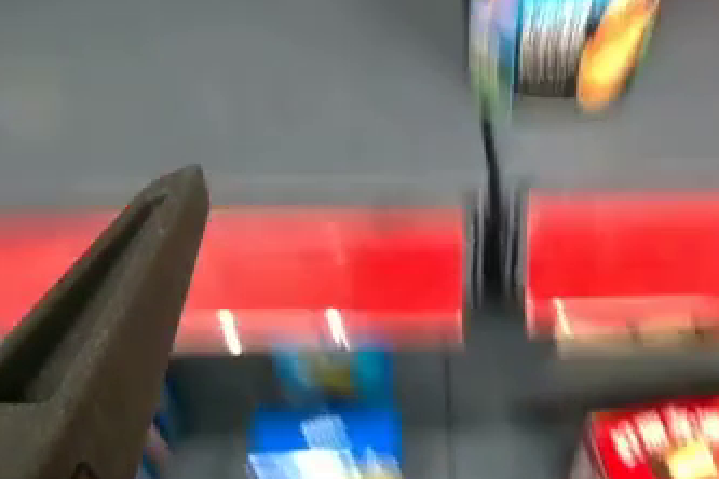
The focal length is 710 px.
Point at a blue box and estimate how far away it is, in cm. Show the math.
Location: (322, 452)
Edge pixels: (253, 476), (400, 476)
Apparent span = 400 - 253 = 147 px
Physical span ≈ 9.3 cm
Depth = focal length · physical span / apparent span = 710 · 9.3 / 147 = 44.9 cm
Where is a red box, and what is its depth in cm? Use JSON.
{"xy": [698, 469], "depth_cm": 45.4}
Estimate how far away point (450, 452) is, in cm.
56.4
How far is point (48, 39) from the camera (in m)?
0.275
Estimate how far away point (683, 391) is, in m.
0.590
